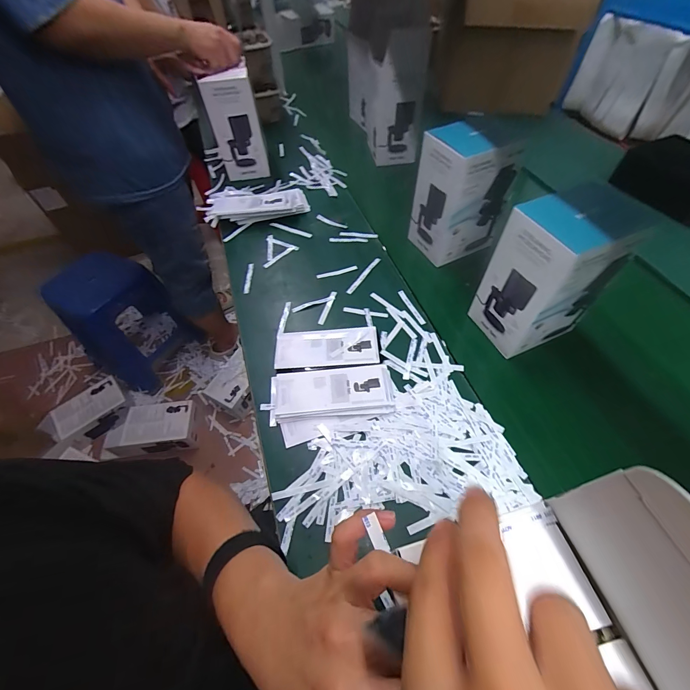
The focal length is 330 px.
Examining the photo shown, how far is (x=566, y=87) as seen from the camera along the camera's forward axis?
4.415 feet

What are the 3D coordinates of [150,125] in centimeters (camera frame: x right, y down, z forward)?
(-48.0, -54.1, 82.4)

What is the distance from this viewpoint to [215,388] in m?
1.329

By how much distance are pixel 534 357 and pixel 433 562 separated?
0.599 m

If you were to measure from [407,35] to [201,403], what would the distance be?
1.364 meters

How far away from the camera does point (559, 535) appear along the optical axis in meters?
0.228

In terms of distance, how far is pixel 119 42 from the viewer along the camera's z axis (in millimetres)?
672

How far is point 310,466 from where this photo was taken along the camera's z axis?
491 mm

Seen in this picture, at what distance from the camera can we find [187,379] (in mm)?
1479

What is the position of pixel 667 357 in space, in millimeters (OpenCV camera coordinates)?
(558, 21, 579)

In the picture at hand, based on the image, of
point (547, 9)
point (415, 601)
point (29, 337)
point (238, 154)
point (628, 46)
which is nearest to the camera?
point (415, 601)

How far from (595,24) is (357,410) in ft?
5.381

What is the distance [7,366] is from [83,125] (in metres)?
1.385

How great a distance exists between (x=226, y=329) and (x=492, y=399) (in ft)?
3.471

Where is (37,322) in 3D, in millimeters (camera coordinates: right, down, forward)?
(-1487, -108, 1620)

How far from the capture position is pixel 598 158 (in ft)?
3.079

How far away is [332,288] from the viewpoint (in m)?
0.696

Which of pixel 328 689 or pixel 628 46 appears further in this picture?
pixel 628 46

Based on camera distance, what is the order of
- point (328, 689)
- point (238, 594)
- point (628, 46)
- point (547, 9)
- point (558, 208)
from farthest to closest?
point (628, 46) > point (547, 9) > point (558, 208) > point (238, 594) > point (328, 689)

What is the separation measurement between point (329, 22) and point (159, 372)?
1866 mm

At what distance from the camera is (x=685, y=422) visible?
0.585m

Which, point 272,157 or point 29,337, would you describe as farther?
point 29,337

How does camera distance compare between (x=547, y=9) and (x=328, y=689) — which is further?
(x=547, y=9)
